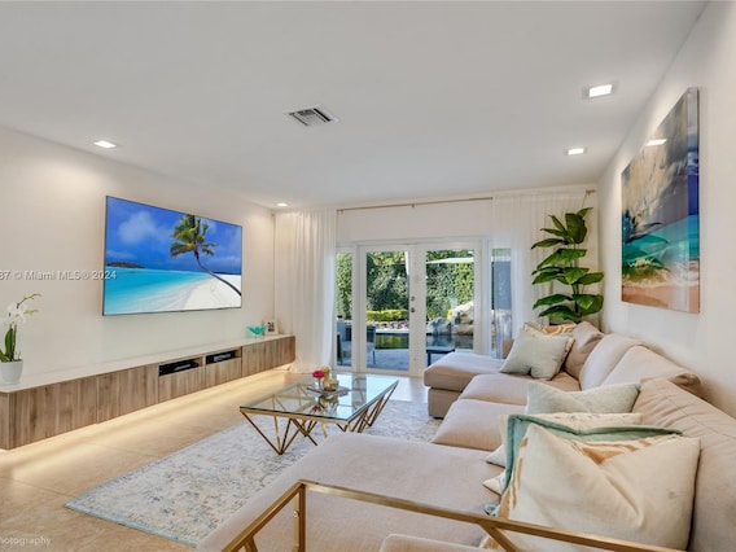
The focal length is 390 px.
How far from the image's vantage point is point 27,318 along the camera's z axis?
10.2ft

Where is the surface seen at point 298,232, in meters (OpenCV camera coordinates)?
(-1.03, -0.64, 5.85)

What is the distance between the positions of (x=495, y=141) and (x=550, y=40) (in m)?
1.37

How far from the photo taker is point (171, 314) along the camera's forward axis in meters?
4.34

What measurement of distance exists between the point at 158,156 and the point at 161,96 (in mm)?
1309

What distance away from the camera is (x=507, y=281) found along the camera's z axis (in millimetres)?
4848

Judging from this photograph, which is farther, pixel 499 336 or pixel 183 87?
pixel 499 336

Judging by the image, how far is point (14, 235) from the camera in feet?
9.96

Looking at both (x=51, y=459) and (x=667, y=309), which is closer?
(x=667, y=309)

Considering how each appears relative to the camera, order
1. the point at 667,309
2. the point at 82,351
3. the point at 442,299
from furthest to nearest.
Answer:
the point at 442,299, the point at 82,351, the point at 667,309

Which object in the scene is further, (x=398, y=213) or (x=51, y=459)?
(x=398, y=213)

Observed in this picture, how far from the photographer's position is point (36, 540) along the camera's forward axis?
71.5 inches

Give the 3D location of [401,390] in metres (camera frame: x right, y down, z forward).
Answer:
(0.38, 1.34, 4.62)

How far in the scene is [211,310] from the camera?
4.85 m

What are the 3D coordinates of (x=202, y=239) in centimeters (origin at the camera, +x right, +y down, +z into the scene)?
(-196, -44, 465)

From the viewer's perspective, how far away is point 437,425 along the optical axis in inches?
135

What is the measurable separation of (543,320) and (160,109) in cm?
429

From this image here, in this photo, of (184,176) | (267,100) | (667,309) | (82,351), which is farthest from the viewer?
(184,176)

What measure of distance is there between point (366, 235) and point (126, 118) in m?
3.35

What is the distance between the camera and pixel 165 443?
2.98 meters

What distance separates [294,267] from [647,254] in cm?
444

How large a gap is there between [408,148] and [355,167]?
72cm

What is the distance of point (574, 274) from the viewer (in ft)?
13.0
